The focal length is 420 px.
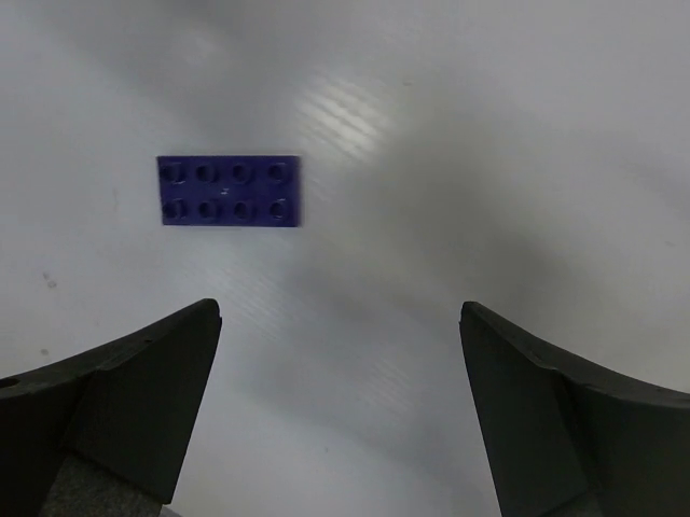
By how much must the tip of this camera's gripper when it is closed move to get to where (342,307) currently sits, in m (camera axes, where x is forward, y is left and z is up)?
(0.059, 0.000, -0.006)

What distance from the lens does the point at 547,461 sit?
0.082 metres

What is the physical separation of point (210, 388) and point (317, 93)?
0.519 feet

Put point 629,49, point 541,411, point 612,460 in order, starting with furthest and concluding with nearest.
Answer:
1. point 629,49
2. point 541,411
3. point 612,460

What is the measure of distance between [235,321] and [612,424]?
0.182 meters

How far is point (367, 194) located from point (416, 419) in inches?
4.64

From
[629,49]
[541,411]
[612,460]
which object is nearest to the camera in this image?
[612,460]

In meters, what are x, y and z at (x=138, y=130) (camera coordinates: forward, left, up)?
(0.198, 0.102, 0.059)

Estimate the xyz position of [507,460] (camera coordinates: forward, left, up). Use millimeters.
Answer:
(103, -37, -50)

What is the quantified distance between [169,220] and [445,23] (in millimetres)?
151

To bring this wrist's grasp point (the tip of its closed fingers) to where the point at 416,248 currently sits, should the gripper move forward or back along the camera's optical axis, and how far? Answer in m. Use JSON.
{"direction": "forward", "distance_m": 0.051}

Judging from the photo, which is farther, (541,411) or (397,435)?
(397,435)

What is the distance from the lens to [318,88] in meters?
0.189

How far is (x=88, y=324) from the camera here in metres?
0.220

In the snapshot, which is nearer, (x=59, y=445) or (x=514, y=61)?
(x=59, y=445)

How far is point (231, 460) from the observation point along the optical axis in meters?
0.230

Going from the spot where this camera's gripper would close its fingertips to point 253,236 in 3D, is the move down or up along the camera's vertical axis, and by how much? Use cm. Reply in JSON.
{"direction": "up", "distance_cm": 2.8}

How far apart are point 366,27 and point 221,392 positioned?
7.53 inches

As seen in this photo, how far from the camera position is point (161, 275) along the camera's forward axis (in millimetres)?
211

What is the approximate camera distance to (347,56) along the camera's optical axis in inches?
7.28

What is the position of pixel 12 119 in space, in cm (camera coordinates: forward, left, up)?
(20.1, 16.4, 6.6)

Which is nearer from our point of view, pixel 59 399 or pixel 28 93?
pixel 59 399

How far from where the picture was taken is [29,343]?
225 millimetres

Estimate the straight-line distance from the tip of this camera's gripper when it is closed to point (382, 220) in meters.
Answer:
0.063

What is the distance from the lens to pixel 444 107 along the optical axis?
0.186m

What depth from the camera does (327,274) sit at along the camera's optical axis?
0.674 feet
